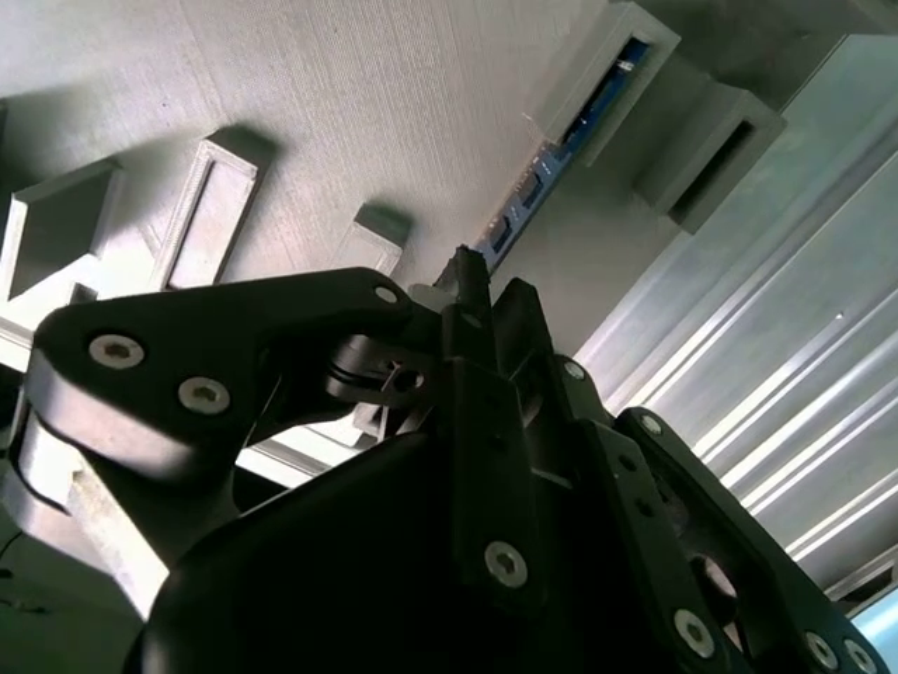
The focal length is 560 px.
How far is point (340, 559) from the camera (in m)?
0.065
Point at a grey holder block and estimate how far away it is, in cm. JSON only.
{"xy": [731, 129], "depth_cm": 13.7}
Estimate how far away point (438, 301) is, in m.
0.134
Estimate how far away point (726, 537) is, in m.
0.099
